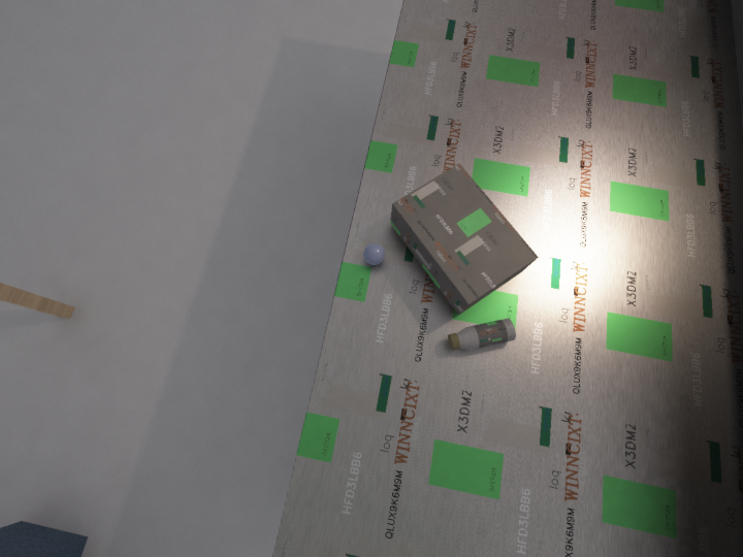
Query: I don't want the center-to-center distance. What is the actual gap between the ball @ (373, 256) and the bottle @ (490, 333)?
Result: 18.8 cm.
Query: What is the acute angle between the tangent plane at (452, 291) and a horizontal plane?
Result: 89°.
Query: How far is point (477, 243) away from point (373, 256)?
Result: 19.4 cm.
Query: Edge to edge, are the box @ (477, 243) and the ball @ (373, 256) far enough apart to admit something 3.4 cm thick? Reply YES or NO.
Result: YES.
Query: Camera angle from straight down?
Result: 17°.
